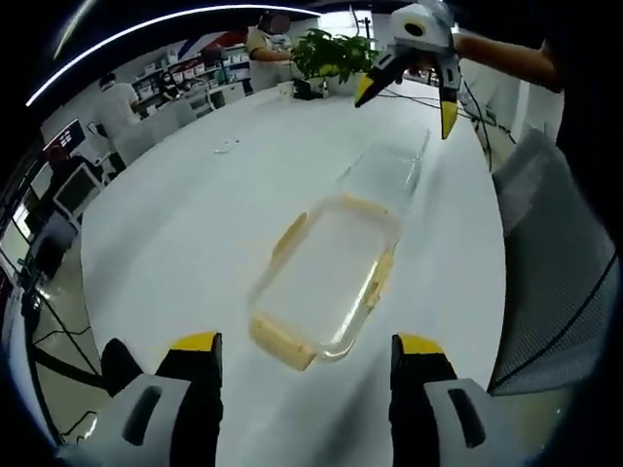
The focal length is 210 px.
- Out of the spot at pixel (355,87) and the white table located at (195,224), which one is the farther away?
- Farther: the spot at pixel (355,87)
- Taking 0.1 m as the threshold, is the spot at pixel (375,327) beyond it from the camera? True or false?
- true
